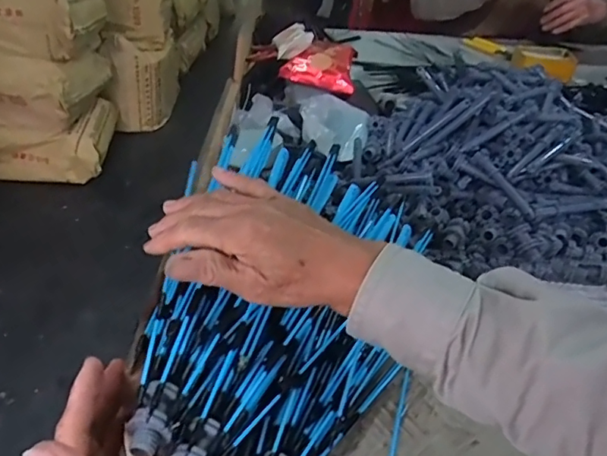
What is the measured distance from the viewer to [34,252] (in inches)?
63.98

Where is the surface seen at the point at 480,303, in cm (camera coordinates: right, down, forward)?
(9.9, 4.2, 30.7)

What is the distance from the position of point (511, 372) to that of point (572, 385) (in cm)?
2.7

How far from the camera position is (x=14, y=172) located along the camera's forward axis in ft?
6.23

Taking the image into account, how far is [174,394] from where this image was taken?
0.30m

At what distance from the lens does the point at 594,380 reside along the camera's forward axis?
260 millimetres

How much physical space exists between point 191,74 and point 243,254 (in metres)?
2.55

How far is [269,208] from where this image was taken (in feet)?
1.12

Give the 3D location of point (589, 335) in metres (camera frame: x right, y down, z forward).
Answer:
(0.142, 0.053, 0.275)

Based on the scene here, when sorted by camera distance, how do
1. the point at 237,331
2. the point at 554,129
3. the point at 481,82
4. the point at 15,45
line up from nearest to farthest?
the point at 237,331 < the point at 554,129 < the point at 481,82 < the point at 15,45

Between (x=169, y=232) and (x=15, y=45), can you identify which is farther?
(x=15, y=45)

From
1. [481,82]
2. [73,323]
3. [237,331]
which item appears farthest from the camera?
[73,323]

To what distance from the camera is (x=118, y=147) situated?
214.1 cm

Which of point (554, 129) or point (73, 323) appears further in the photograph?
point (73, 323)

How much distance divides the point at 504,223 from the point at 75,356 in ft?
3.71

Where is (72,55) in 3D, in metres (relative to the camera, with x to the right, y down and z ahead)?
(-0.765, -0.569, 1.747)

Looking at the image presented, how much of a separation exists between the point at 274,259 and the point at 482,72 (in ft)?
1.63

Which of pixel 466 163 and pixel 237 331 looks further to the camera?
pixel 466 163

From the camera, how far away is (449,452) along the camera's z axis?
0.41 metres

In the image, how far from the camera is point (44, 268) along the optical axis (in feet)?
5.18

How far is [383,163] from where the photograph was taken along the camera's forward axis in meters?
0.67

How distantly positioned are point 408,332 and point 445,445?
0.505ft

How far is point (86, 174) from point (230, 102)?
141.9 centimetres
